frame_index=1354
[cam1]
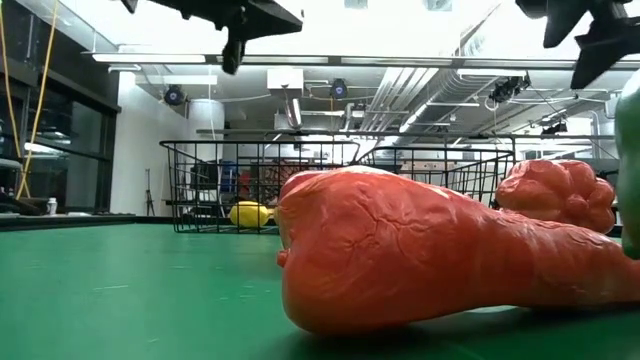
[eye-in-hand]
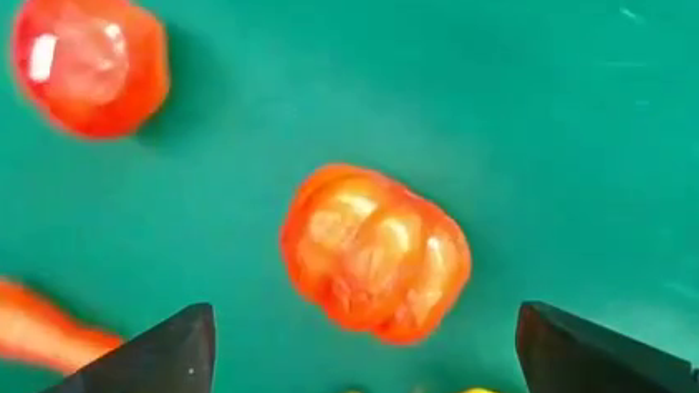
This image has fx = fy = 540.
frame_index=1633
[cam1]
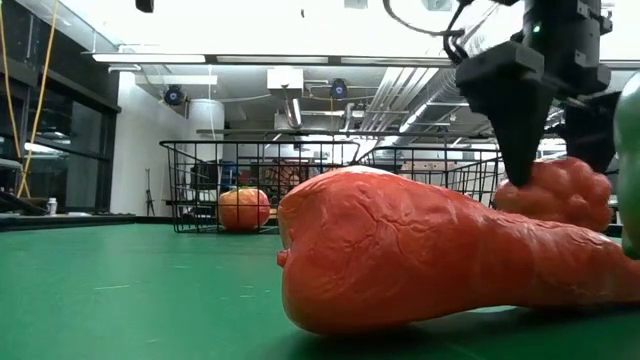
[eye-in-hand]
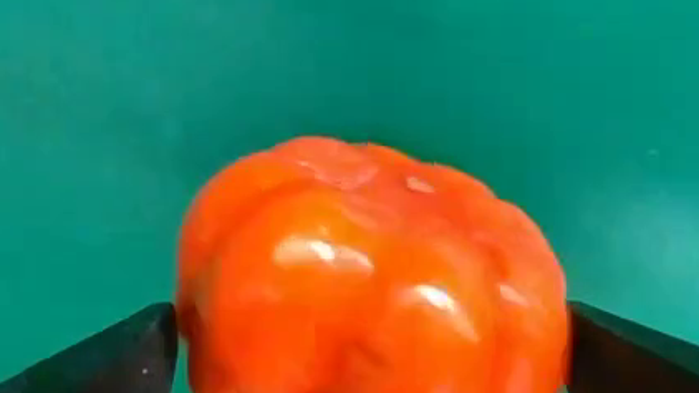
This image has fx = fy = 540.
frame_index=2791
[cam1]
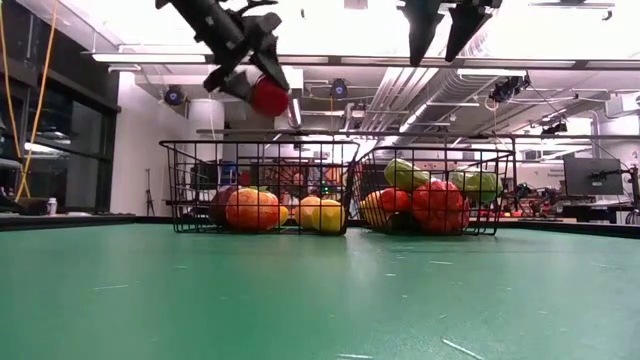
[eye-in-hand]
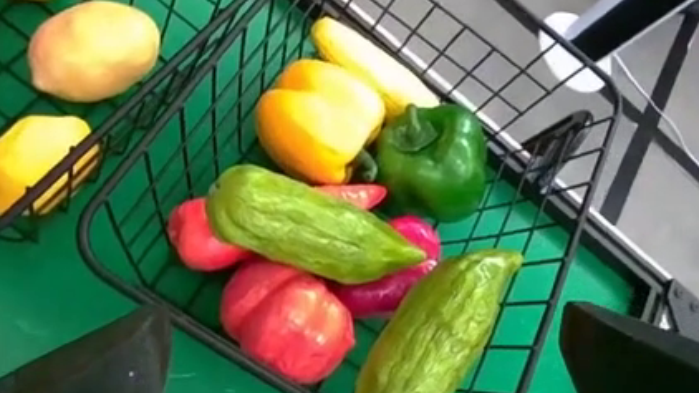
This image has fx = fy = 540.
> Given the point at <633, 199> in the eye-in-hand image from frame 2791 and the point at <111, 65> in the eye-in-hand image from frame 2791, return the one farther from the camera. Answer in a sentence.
The point at <633, 199> in the eye-in-hand image from frame 2791 is further away.
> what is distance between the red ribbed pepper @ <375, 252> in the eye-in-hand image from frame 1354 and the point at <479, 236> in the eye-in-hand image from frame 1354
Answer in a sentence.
They're about 8.2 cm apart.
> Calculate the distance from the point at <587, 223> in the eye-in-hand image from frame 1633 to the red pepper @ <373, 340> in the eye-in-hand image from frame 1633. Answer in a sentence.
It comes to 9.5 cm.
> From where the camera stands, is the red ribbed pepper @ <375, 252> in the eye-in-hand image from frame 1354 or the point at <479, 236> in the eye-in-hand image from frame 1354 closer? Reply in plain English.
the red ribbed pepper @ <375, 252> in the eye-in-hand image from frame 1354
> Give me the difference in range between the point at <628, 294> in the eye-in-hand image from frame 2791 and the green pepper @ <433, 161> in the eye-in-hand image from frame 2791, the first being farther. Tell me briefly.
Just about 12.9 cm.
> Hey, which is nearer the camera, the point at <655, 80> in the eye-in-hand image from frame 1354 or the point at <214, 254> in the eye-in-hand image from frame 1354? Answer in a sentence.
The closer one is the point at <655, 80> in the eye-in-hand image from frame 1354.
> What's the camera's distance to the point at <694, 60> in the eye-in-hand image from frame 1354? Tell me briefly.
24.2 cm or so.
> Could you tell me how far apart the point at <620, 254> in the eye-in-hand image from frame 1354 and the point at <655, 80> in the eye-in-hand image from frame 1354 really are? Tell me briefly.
Straight line: 7.8 cm.
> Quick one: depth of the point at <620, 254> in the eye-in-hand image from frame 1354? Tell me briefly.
24.8 cm or so.
